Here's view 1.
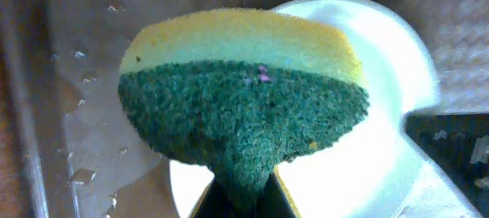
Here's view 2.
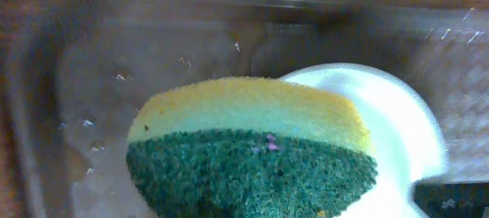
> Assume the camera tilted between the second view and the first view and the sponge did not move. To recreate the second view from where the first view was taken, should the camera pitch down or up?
up
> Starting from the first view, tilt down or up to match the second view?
up
